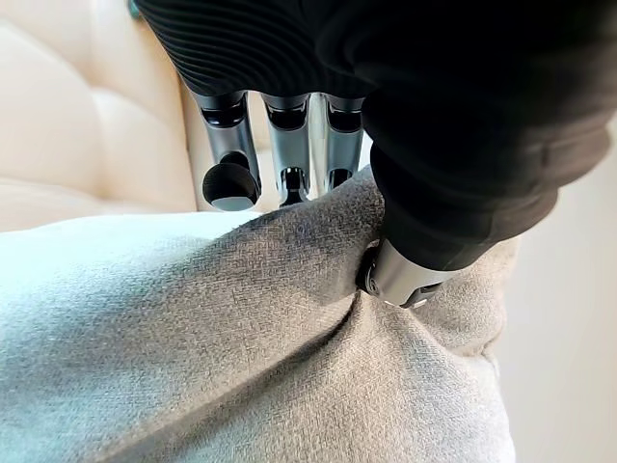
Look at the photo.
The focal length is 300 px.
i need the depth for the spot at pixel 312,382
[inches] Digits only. 3.7
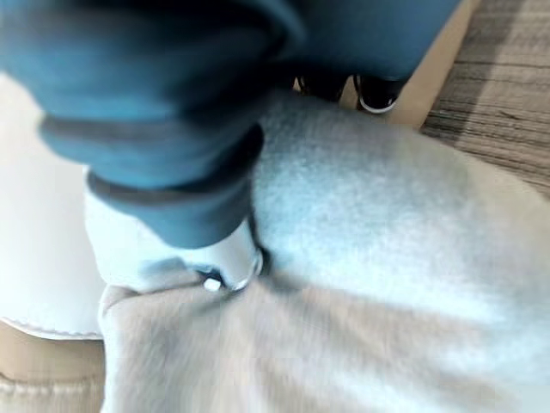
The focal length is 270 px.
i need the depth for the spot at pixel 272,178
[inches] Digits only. 3.6
